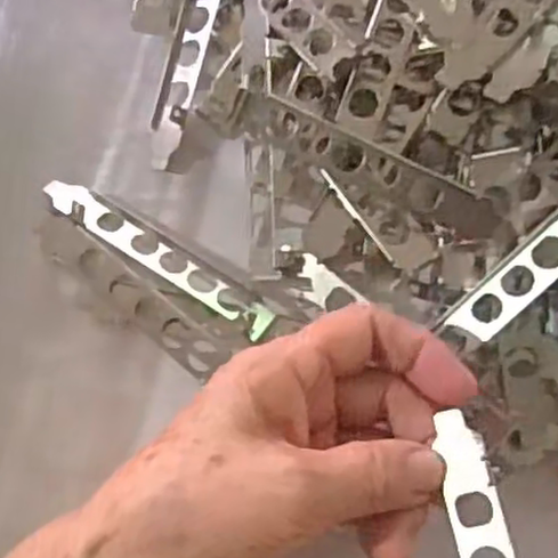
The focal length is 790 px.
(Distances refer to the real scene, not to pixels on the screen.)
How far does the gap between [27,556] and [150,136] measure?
19.5 centimetres

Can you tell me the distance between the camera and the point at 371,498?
26.7 centimetres

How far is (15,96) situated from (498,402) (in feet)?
0.832

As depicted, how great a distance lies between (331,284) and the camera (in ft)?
1.145

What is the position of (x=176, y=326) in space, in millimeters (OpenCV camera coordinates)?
(-46, 22, 343)

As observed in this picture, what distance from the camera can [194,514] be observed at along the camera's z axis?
0.820 feet

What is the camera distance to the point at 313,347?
284 millimetres

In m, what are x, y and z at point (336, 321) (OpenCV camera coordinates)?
(0.019, 0.016, 0.290)

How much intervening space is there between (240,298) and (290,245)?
0.032 meters

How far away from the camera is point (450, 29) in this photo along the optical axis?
0.346 meters

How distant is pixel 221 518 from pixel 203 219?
0.154m

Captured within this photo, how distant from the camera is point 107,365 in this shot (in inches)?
13.59

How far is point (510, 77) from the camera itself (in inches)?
13.99

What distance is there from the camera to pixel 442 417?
0.969 ft

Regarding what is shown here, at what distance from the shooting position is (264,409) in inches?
10.69

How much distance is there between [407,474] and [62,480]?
0.498ft

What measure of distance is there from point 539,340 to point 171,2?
219 millimetres

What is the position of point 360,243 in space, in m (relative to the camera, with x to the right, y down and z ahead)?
(0.034, -0.014, 0.355)
